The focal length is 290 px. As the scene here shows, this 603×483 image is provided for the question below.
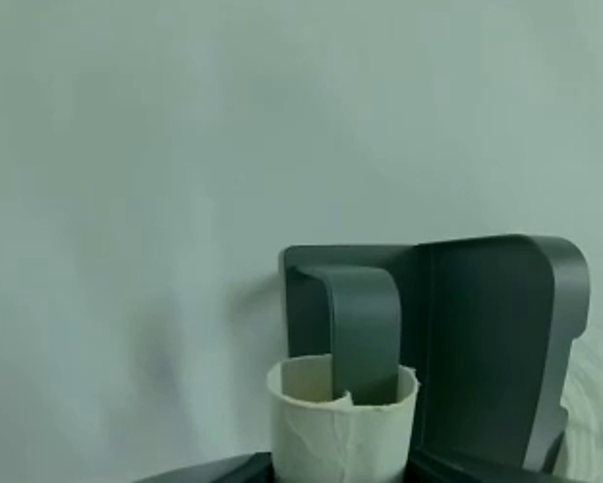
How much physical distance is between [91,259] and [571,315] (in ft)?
0.648

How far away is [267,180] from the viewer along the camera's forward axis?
0.486 ft

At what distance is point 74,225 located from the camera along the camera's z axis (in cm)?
13.1

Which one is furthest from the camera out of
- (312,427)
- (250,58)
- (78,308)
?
(250,58)

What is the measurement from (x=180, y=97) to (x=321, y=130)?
7.3 cm

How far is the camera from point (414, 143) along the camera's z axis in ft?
0.533

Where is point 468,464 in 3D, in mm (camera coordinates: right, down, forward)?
(44, 57, 54)

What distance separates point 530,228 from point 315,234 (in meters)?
0.155

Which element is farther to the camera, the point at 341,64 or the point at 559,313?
the point at 341,64

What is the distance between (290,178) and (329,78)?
6.2cm

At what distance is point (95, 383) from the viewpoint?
0.412ft

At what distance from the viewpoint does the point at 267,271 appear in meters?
0.144

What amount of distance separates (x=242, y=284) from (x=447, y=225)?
0.121 meters

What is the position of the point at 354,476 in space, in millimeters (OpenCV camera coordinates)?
(13, 59, 57)

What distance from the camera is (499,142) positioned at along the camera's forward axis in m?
0.173

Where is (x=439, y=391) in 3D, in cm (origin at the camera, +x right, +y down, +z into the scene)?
(6.5, 6.8, 11.4)

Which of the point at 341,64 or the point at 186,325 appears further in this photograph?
the point at 341,64

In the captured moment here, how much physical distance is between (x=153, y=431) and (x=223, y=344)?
0.216 ft

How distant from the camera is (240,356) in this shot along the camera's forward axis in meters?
0.139

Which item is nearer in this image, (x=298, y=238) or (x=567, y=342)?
(x=567, y=342)

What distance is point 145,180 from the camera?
139 mm

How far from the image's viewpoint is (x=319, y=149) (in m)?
0.153

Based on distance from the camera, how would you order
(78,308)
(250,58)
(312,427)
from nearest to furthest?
(312,427), (78,308), (250,58)
